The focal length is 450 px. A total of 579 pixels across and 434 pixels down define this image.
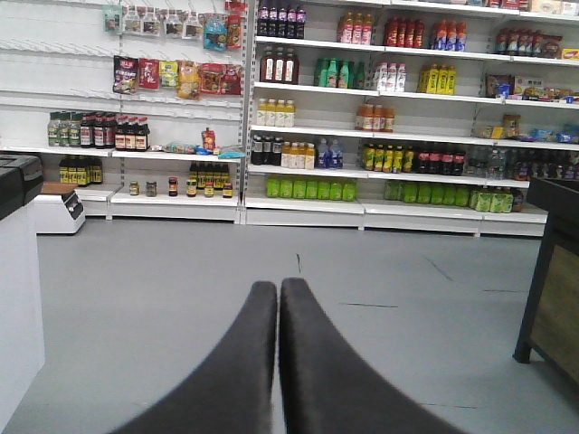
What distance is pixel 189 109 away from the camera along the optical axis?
10.954 ft

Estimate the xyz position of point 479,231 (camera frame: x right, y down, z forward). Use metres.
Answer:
(1.489, 0.257, 3.367)

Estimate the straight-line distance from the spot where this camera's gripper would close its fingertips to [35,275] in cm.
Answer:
105.6

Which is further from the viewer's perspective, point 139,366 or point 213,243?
point 213,243

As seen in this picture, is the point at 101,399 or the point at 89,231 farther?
the point at 89,231

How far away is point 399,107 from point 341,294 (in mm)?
1741

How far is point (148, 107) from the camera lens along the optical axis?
3307 millimetres

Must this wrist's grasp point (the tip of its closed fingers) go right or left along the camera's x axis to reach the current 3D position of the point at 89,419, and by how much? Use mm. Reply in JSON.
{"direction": "left", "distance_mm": 562}

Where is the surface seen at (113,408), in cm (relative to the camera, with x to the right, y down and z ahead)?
(-50.7, 64.4, 138.1)

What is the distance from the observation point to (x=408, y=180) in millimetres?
3314

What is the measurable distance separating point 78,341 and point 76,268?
2.296ft

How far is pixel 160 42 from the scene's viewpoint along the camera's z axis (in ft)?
10.53

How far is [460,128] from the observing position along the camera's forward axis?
353.8 centimetres

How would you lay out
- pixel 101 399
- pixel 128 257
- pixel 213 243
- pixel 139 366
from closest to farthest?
pixel 101 399 → pixel 139 366 → pixel 128 257 → pixel 213 243

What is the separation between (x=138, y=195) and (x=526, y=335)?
2.49 m

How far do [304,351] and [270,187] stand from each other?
3255 mm

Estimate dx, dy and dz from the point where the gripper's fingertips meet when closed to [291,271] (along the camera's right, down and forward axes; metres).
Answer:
(0.067, 0.392, 2.424)

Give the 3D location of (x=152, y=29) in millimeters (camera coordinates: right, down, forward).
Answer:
(-894, -1181, 3168)

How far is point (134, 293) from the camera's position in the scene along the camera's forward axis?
2.10m

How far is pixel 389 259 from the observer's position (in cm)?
282.2

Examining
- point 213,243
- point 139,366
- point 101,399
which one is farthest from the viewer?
point 213,243

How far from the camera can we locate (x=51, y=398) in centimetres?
140.5

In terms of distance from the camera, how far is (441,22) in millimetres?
3116

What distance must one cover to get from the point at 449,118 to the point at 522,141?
1.772ft

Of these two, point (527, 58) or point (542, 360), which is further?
point (527, 58)

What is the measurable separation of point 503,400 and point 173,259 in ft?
5.74

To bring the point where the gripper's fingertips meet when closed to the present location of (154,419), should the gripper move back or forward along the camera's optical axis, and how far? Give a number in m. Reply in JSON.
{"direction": "back", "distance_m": 0.056}
